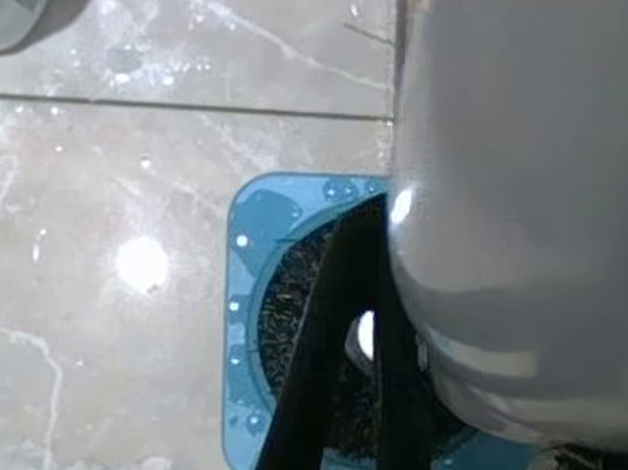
Q1. Would pixel (126,425) be more than 20 centimeters from the camera in this shot? Yes or no?
A1. yes

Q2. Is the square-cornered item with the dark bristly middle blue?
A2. Yes, the item around the dark bristly middle is blue.

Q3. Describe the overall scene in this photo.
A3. The camera looks at a wet, pale tiled surface with light veins running through it. A blue item with rounded corners and a dark, bristly round middle sits on it, with black gripper fingers reaching over it. A large, smooth grey object fills much of the right side.

Q4. How far do you reckon the point at (269,236) is from pixel (68,114) in centimetres?
A4. ~21.1 centimeters

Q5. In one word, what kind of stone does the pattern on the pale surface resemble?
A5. Marble

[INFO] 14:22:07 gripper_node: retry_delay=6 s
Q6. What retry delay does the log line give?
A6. 6 s

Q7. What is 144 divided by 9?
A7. 16

